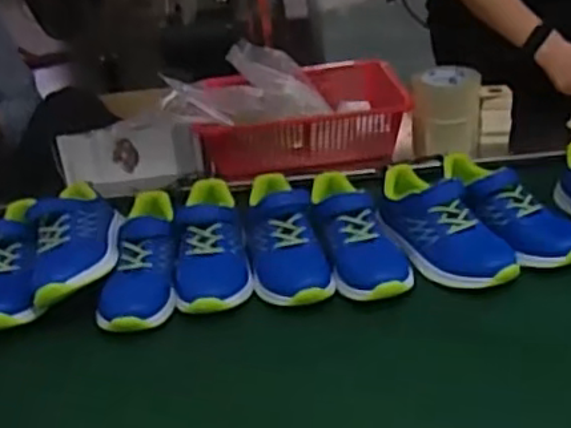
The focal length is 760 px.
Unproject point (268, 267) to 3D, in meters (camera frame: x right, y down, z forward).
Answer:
(-0.021, 0.065, 0.922)

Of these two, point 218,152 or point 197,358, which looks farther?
point 218,152

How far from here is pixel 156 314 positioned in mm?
893

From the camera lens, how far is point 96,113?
1.27 metres

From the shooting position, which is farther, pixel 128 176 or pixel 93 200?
pixel 128 176

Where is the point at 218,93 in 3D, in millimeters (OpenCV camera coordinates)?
(-108, -195, 1233)

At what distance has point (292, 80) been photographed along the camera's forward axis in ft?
4.03

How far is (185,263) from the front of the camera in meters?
0.94

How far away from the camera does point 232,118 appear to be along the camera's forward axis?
123.4cm

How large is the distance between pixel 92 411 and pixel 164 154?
0.49 m

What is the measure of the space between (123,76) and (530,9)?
1.45m

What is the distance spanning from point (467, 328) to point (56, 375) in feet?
1.52

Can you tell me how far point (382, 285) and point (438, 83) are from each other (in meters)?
0.46

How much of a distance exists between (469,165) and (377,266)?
0.25 m

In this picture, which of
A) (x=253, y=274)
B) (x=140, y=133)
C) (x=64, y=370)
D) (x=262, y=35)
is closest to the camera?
(x=64, y=370)

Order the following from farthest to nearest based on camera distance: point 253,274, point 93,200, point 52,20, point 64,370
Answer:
point 52,20 > point 93,200 > point 253,274 > point 64,370

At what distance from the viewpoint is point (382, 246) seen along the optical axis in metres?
0.92

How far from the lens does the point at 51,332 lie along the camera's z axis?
2.934 ft

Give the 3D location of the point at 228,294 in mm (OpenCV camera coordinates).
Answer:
(-69, 96, 919)

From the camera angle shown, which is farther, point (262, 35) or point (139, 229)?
point (262, 35)

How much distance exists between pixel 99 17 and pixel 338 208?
5.144 feet

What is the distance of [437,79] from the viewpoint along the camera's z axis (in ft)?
4.02

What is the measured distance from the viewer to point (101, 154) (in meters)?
1.17
